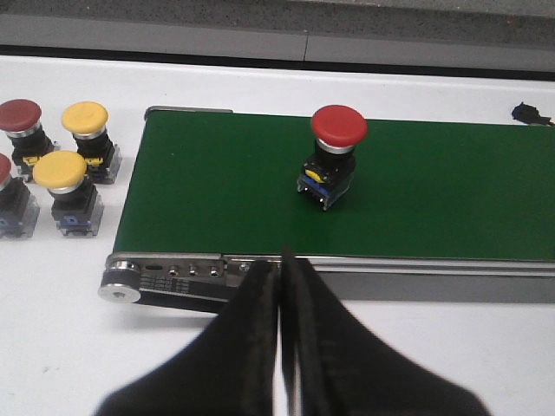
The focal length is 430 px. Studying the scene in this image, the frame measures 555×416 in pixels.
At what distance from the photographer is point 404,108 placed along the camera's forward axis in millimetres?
533

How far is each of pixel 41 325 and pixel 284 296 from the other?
305 mm

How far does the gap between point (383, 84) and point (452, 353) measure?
344 millimetres

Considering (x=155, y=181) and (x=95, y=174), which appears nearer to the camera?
(x=155, y=181)

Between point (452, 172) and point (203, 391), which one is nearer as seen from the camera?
point (203, 391)

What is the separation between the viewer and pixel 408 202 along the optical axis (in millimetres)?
348

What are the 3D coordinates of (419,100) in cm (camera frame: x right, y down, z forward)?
(17.9, -11.3, 54.4)

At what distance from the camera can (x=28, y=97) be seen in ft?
1.609

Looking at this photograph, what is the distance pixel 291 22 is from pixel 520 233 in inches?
13.43

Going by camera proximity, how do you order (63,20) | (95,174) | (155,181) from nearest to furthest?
(155,181) → (95,174) → (63,20)

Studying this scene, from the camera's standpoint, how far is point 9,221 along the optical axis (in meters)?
0.361

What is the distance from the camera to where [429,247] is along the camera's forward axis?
12.75 inches

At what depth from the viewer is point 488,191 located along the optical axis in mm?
363

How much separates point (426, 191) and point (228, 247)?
0.171 metres

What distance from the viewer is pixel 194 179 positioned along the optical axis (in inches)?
13.63

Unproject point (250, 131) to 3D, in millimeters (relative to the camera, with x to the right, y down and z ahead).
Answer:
(-25, -54, 386)

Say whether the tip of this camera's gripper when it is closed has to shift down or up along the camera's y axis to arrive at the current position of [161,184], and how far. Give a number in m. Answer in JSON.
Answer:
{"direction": "up", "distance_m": 0.038}

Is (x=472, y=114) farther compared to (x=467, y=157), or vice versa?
(x=472, y=114)

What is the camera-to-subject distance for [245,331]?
0.245 ft

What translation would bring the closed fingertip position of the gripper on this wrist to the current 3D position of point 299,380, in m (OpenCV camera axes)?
(0.004, 0.002, -0.037)

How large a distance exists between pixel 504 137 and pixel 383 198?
151 mm

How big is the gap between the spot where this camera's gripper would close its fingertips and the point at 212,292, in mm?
196

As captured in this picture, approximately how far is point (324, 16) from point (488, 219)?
0.303 m

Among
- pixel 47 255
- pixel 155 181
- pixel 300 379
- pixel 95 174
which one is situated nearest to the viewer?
pixel 300 379

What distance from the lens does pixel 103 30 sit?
0.520 metres

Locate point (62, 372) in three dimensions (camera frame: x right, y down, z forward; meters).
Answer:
(-0.156, 0.132, 0.314)

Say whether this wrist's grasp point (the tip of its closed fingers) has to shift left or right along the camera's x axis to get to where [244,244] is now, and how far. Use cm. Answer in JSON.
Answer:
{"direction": "left", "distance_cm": 2.4}
